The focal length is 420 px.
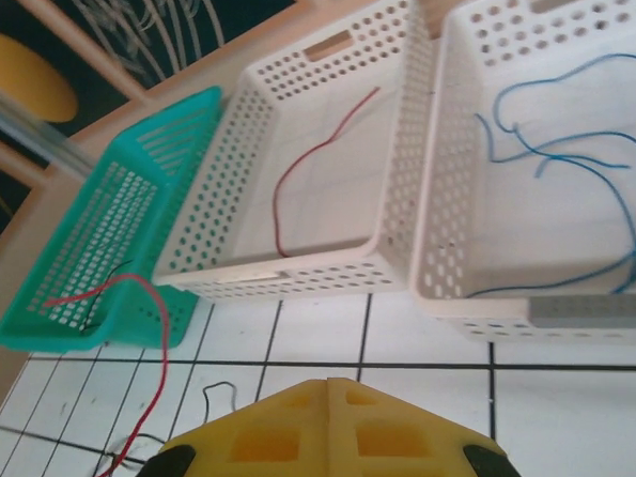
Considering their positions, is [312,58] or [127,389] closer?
[127,389]

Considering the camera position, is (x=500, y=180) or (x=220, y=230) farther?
(x=220, y=230)

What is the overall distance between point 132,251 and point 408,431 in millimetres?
643

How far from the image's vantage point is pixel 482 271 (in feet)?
1.029

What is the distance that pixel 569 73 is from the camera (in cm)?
36.3

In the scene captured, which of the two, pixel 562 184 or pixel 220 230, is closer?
pixel 562 184

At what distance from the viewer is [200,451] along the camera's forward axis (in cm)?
6.2

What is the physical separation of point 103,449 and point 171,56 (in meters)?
0.522

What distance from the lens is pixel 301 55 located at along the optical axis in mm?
540

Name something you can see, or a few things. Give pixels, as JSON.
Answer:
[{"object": "red strand", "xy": [166, 338]}]

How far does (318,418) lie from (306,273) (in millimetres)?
270

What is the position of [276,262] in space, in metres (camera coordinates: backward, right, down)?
(-0.328, -0.032, 0.019)

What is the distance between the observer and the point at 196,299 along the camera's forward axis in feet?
1.602

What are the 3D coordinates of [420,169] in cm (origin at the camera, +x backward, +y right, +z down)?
(-36.4, 8.8, -5.9)

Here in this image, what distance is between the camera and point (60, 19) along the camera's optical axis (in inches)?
23.53

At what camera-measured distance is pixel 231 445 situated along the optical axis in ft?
0.213

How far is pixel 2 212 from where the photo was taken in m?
0.743

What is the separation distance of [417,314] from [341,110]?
30.6 centimetres
